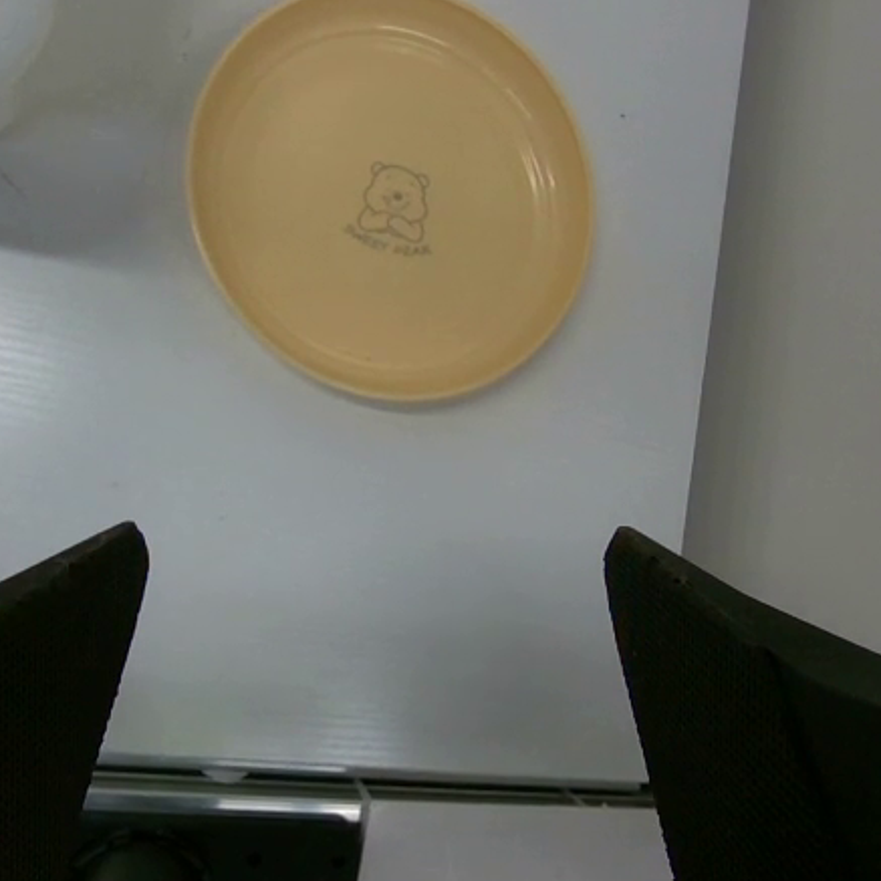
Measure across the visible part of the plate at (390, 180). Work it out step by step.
Physical size ≈ 20.1 cm
Opposite edges: (188, 192), (591, 192)
Size in the image = 591 - 188 = 403 px
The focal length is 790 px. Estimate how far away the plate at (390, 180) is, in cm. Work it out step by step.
Depth = focal length × physical size / size in the image = 790 × 20.1 / 403 = 39.4 cm
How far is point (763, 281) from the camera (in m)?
0.45
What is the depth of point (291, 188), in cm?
37.5
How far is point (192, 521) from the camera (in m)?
0.36
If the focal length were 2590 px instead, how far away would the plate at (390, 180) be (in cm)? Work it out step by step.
Depth = focal length × physical size / size in the image = 2590 × 20.1 / 403 = 129.2 cm
